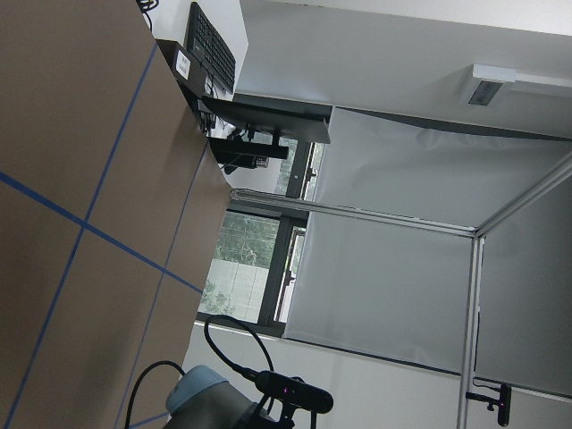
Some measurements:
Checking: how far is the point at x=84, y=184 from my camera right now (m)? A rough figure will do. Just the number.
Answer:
0.7
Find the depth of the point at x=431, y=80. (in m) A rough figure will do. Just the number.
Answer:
2.6
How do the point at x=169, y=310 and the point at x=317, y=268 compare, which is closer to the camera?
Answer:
point at x=169, y=310
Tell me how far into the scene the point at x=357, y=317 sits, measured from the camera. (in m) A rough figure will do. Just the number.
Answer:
2.6
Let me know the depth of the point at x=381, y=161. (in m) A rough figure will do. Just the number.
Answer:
2.9
